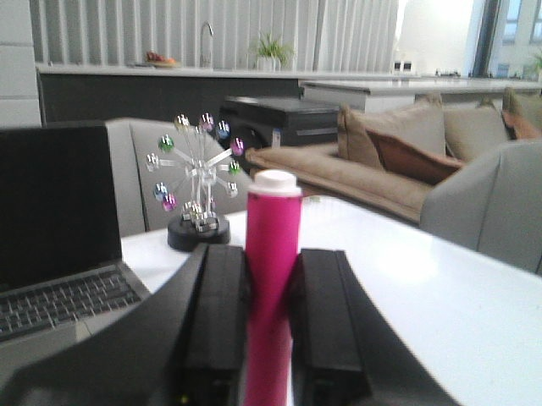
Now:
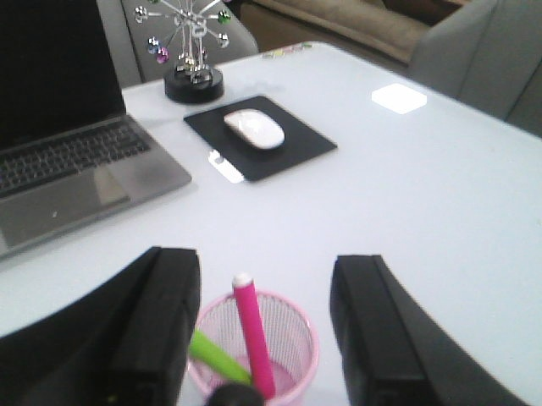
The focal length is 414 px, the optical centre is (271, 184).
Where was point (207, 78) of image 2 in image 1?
[213, 226]
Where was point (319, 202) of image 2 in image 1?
hidden
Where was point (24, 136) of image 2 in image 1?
[1, 284]
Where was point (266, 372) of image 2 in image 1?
out of view
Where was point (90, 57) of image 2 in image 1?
[91, 201]
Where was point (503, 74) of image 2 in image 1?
[520, 230]
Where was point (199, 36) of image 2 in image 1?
[208, 184]
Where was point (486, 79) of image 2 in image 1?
[502, 236]
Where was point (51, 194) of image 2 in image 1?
[12, 354]
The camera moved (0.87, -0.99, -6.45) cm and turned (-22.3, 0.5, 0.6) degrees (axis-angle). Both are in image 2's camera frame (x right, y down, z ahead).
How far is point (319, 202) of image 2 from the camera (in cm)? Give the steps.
Same point in image 1: hidden, so can't triangulate
Estimated depth ≈ 53.4 cm
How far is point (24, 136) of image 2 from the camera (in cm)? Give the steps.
Same point in image 1: (1, 284)
Lens distortion: small
Without the rotation = (1, 284) rotated by (22.3, -0.5, -0.6) degrees = (1, 123)
Shift in x = 1 - 24 = -23 px
Pixels from centre = 1 - 271 = -270 px
Depth = (focal length * move right - pixels from centre * move ahead) / shift = (414 * 0.87 - (-270) * (-6.45)) / (-23) = (360.18 - 1741.5) / (-23) = -1381.32 / (-23) = 60.1 cm
